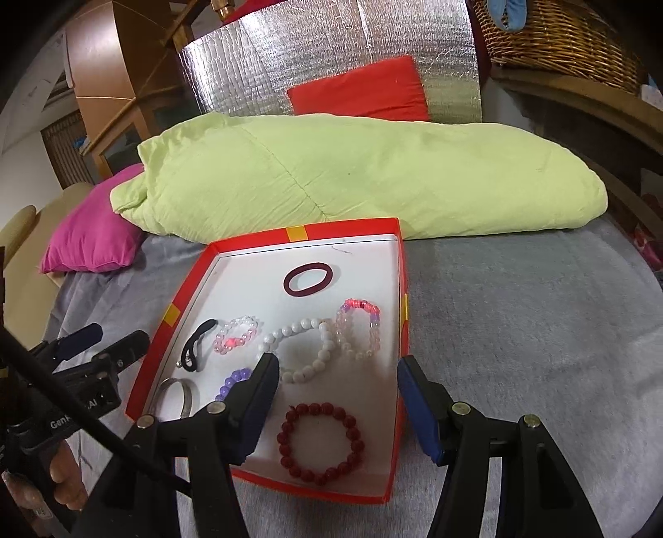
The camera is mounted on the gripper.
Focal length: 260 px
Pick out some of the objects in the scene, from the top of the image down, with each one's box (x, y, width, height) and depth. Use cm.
red cushion: [287, 56, 143, 65], 55.0 cm
light green pillow: [111, 113, 496, 130], 29.6 cm
red and white box: [126, 218, 282, 286], 30.9 cm
pink beaded bracelet: [336, 299, 44, 61], 22.3 cm
pink beaded bracelet: [213, 316, 45, 39], 24.2 cm
white beaded bracelet: [256, 318, 80, 65], 22.2 cm
black hair tie: [177, 319, 41, 53], 23.2 cm
purple beaded bracelet: [215, 368, 37, 33], 20.3 cm
silver bangle: [149, 378, 43, 41], 19.1 cm

